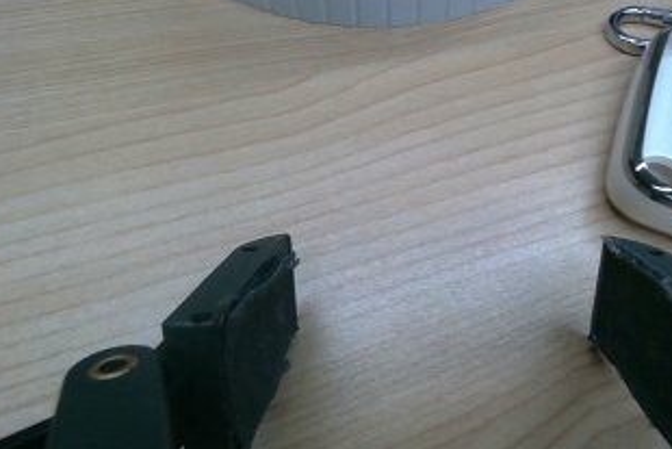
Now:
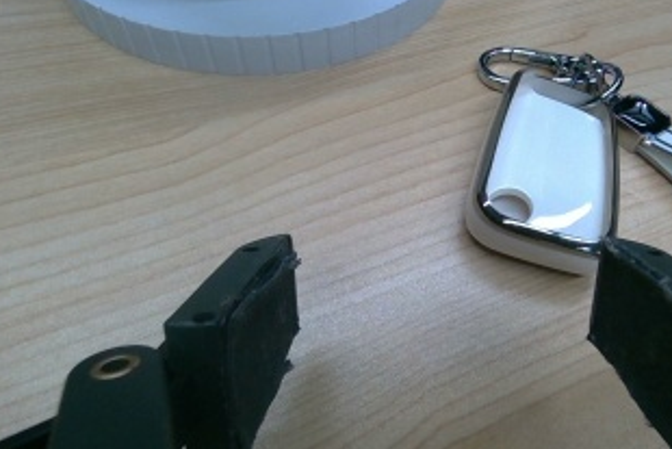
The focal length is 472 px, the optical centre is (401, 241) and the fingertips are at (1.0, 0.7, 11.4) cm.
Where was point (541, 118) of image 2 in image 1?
out of view
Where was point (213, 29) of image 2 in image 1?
out of view
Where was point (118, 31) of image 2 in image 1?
out of view
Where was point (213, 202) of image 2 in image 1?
[331, 155]
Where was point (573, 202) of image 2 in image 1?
out of view
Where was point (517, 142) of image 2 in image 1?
[666, 106]
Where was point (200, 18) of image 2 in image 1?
out of view
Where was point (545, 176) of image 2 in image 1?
out of view
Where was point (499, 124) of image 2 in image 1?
[648, 87]
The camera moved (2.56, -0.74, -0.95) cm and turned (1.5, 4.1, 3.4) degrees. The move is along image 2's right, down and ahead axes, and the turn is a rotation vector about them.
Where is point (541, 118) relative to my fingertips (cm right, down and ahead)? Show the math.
Same point in image 1: out of view, so can't triangulate
Estimated depth ≈ 14.8 cm
Right of the camera = (x - centre x) × depth / focal length = (541 - 401) × 14.8 / 472 = 4.4 cm
Down from the camera = (y - centre y) × depth / focal length = (118 - 241) × 14.8 / 472 = -3.9 cm
Offset = (right, down, depth) - fingertips = (4.4, -3.9, 14.8) - (1.0, 0.7, 11.4) = (3.4, -4.6, 3.4) cm
Would closing now pinch that exact spot? no
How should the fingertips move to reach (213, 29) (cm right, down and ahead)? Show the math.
Same point in image 1: out of view, so can't triangulate
Estimated depth ≈ 16.0 cm
Right of the camera = (x - centre x) × depth / focal length = (213 - 401) × 16.0 / 472 = -6.4 cm
Down from the camera = (y - centre y) × depth / focal length = (29 - 241) × 16.0 / 472 = -7.2 cm
Offset = (right, down, depth) - fingertips = (-6.4, -7.2, 16.0) - (1.0, 0.7, 11.4) = (-7.4, -7.9, 4.6) cm
Would closing now pinch that exact spot? no
